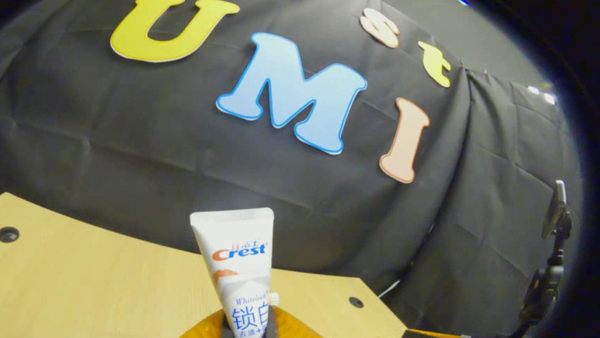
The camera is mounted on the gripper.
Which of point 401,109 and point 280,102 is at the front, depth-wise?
point 280,102

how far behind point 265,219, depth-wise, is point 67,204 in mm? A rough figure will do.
325 millimeters

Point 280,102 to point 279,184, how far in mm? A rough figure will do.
285 millimeters

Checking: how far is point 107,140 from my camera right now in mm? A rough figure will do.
467 millimeters

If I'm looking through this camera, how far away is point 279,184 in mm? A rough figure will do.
681 millimeters

